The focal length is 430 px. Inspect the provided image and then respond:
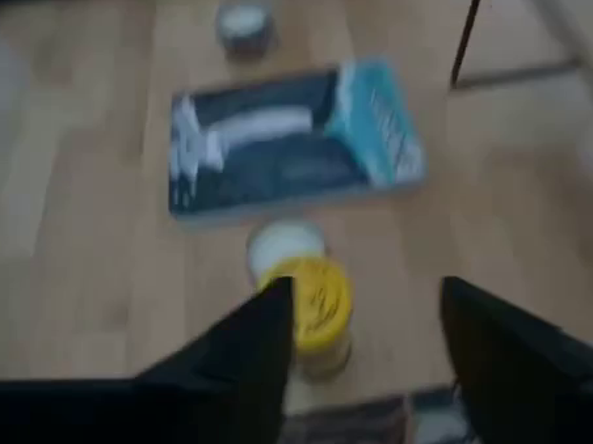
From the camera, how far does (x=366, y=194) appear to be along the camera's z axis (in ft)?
1.18

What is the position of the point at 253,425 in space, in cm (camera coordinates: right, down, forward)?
(-0.7, 3.3, 7.0)

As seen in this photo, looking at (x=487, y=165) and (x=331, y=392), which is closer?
(x=331, y=392)

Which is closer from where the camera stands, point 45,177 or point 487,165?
point 487,165

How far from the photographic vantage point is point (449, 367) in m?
0.29

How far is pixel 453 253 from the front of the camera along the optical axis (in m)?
0.33

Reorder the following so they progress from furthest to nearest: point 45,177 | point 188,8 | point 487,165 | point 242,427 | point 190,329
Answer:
point 188,8 > point 45,177 > point 487,165 > point 190,329 > point 242,427

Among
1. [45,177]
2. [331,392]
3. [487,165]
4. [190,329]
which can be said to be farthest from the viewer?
[45,177]

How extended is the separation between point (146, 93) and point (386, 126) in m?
0.25

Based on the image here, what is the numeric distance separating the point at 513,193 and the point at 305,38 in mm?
274

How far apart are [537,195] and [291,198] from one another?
205 mm

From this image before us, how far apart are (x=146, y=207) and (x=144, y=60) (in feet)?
0.63

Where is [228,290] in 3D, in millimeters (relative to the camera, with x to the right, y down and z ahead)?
(-51, 52, 333)

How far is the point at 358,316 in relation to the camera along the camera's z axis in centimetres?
31.2

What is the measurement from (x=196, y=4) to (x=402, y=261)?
400mm

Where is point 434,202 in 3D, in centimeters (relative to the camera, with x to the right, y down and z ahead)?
(11.6, -1.7, 35.0)

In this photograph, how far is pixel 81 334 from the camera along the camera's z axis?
330 millimetres

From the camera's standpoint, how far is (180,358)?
6.7cm

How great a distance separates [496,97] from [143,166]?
340mm

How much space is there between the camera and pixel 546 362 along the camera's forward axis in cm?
6.1

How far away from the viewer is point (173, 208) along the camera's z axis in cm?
36.0

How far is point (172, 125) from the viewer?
414mm

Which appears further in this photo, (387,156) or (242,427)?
(387,156)
